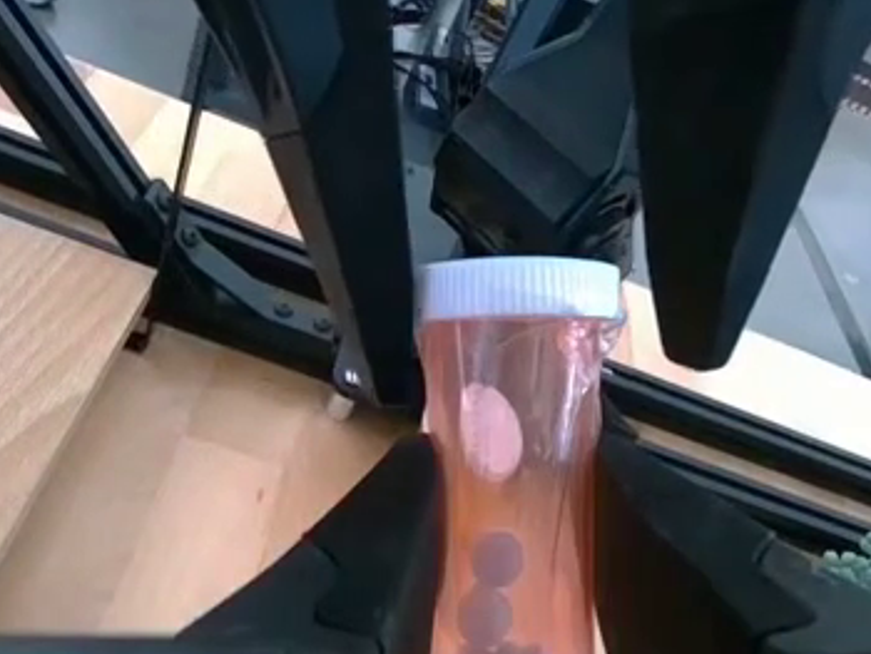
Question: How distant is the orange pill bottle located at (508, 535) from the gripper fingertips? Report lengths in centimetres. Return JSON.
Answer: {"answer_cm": 1.6}

